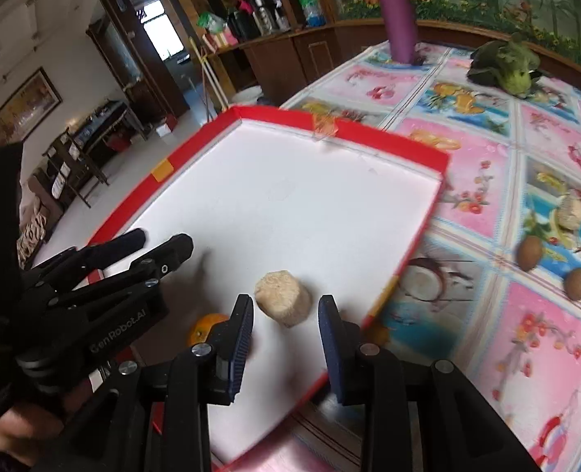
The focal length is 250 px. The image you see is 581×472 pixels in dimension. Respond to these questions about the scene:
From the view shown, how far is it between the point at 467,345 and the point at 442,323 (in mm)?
22

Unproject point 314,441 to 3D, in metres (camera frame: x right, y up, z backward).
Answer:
(0.013, -0.108, -0.100)

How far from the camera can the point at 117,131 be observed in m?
2.96

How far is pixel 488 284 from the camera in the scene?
0.389 ft

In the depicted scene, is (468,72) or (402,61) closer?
(468,72)

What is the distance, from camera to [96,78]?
2.77 metres

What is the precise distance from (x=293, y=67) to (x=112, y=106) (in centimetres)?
291.2

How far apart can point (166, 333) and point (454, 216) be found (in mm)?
223

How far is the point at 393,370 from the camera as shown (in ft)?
0.21

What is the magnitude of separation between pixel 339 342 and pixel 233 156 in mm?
231

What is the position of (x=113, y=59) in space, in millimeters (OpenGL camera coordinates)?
(-2932, 2961, -2654)

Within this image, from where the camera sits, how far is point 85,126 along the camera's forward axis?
7.661ft

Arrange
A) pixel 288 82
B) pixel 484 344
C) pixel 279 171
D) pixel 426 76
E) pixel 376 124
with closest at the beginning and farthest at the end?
pixel 484 344 < pixel 279 171 < pixel 376 124 < pixel 426 76 < pixel 288 82

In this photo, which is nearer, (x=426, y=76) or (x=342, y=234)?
(x=342, y=234)

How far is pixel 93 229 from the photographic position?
196.4 centimetres

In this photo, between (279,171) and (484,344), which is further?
(279,171)

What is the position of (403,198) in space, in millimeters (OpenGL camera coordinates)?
(84, 28, -173)

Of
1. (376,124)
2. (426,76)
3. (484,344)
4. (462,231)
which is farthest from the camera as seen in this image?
(426,76)

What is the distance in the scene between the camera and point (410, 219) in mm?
162

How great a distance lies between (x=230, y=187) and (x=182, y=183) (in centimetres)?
7.2

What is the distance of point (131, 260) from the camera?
213 millimetres

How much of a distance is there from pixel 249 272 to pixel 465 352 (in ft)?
0.48

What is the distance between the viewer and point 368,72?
34.1 cm
